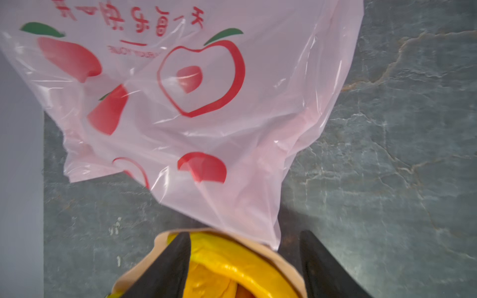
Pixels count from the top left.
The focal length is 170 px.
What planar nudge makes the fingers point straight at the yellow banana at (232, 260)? You'd go 0.7 centimetres to the left and 7.4 centimetres down.
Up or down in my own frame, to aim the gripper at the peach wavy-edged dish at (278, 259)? For pointing at the peach wavy-edged dish at (278, 259), the required vertical shift in the gripper frame is down.
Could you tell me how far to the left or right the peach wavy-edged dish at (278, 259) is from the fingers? Best guess: 3.6 centimetres to the right.
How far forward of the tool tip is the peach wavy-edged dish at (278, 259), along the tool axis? Still 3.2 centimetres.
